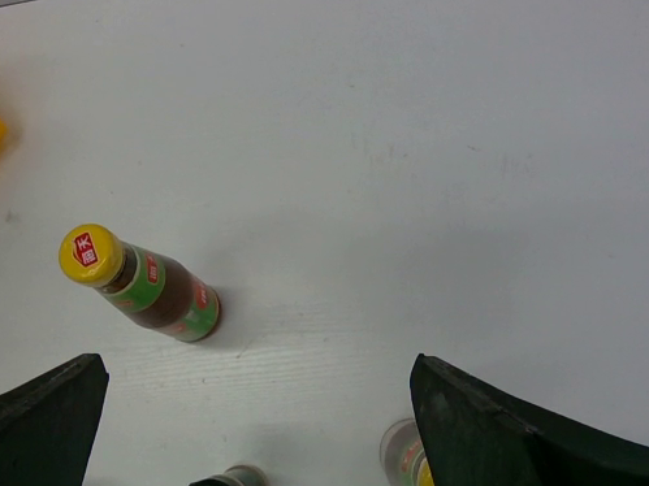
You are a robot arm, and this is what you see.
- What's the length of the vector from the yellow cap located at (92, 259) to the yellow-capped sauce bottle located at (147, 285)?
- Around 47 mm, point to point.
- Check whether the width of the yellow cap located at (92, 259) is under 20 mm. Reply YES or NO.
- NO
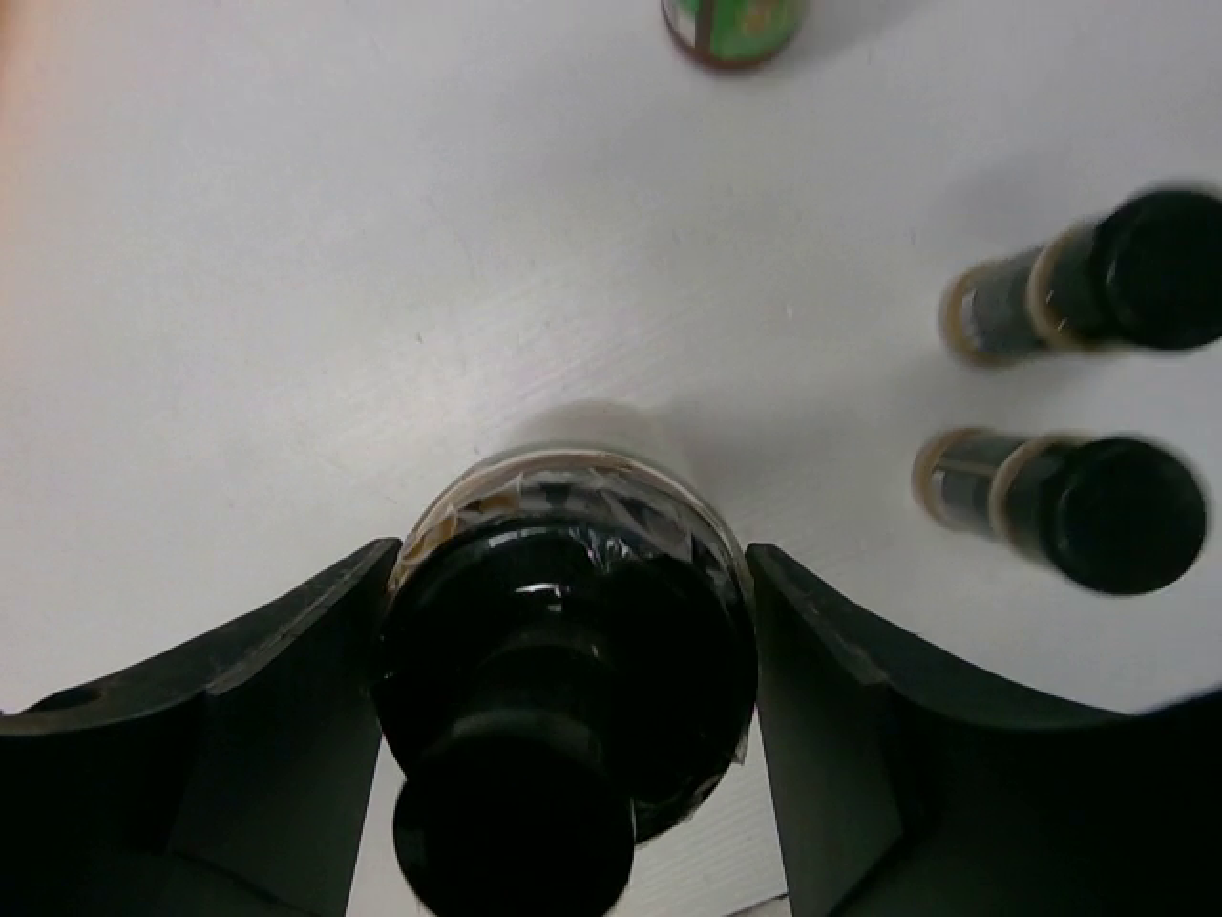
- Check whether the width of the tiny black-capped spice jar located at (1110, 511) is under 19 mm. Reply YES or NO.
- NO
